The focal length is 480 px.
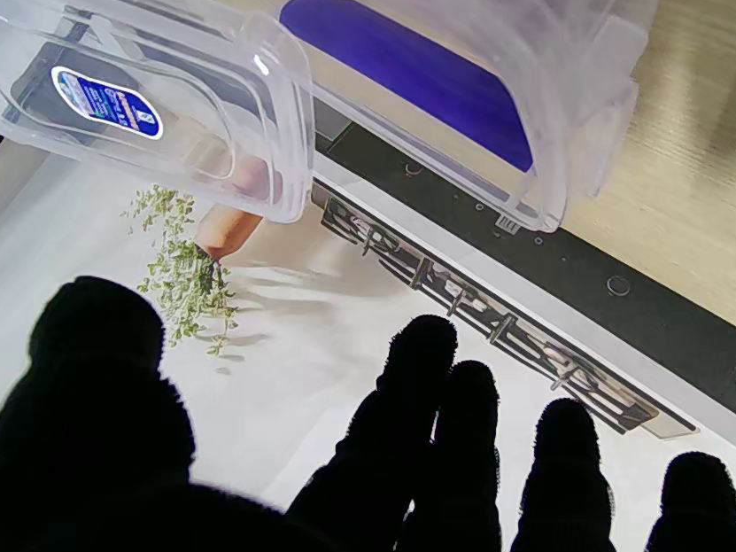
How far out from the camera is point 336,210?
0.669 meters

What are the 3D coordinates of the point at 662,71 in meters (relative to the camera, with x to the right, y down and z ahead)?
(0.102, -0.071, 0.161)

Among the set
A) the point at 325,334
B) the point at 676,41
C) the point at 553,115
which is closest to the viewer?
the point at 553,115

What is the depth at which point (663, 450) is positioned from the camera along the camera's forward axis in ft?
1.370

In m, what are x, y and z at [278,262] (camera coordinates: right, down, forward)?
(-0.121, -0.019, 0.674)

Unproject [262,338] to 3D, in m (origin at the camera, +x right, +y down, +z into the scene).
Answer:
(-0.135, 0.080, 0.637)

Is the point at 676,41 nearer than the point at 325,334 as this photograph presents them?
Yes

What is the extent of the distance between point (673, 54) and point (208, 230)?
689mm

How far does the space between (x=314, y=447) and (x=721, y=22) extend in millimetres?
527

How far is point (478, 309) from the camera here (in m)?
0.538

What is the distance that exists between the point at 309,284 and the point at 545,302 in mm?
297

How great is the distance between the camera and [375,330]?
1.883 feet

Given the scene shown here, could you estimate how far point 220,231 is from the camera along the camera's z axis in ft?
2.424

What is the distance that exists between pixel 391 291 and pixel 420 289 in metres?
0.036

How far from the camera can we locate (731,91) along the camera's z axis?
0.484 feet

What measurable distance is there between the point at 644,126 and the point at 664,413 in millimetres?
337

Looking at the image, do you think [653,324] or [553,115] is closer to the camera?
[553,115]

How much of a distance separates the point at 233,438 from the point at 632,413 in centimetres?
44.5

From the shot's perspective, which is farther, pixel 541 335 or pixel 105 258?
pixel 105 258

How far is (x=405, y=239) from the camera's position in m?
0.602

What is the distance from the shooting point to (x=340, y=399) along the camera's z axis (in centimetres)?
56.4

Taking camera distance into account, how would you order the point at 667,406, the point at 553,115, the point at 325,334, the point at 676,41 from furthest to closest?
the point at 325,334
the point at 667,406
the point at 676,41
the point at 553,115

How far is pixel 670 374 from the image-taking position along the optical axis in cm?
43.9
